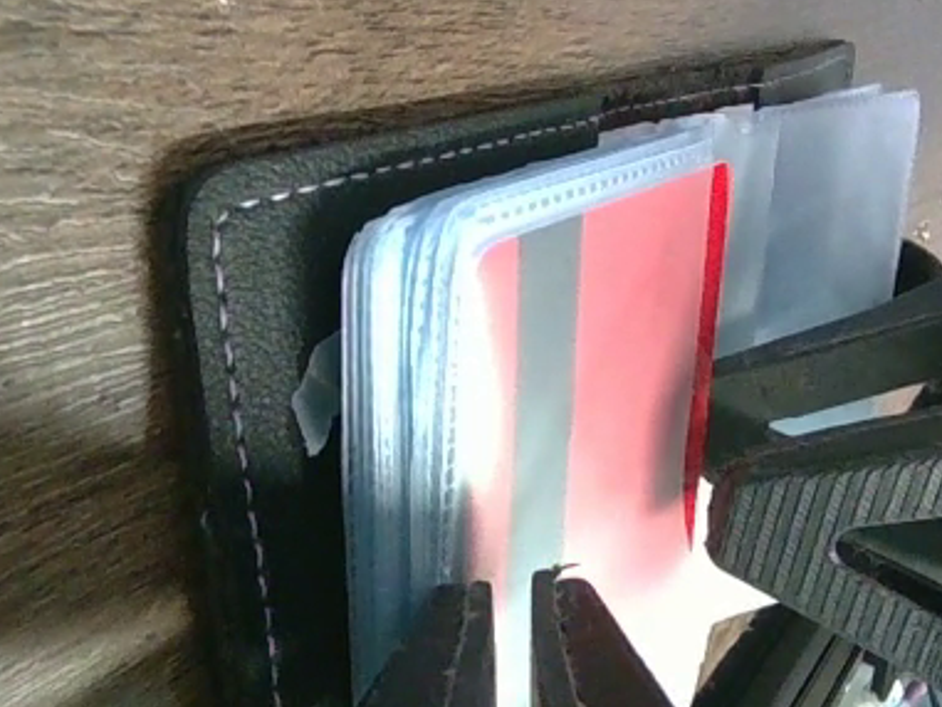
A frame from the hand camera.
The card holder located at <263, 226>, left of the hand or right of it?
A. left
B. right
A. left

